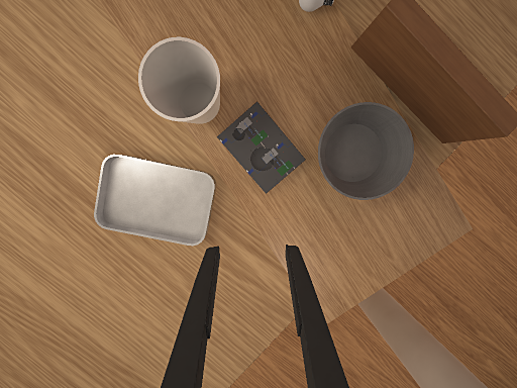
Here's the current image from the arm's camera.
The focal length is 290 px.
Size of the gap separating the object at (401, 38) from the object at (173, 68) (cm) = 16.7
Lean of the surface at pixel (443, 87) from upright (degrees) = 0
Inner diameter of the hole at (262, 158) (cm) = 3.1
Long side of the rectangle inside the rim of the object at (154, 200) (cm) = 13.7
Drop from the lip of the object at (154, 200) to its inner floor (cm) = 1.7
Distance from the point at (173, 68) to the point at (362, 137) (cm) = 24.1
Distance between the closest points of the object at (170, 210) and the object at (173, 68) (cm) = 5.6
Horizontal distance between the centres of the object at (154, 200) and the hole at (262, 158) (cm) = 14.7
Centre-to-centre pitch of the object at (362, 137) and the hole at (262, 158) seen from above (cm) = 11.8
